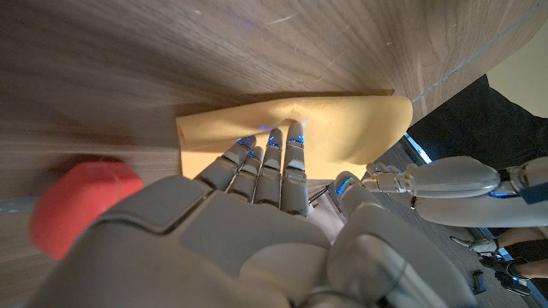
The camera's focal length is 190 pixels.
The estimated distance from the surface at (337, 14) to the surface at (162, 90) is 101 millimeters.
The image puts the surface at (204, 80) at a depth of 102 millimeters.
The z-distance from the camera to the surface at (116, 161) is 123 millimeters.
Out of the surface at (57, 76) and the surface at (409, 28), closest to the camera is the surface at (57, 76).
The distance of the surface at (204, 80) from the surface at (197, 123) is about 27 millimeters.
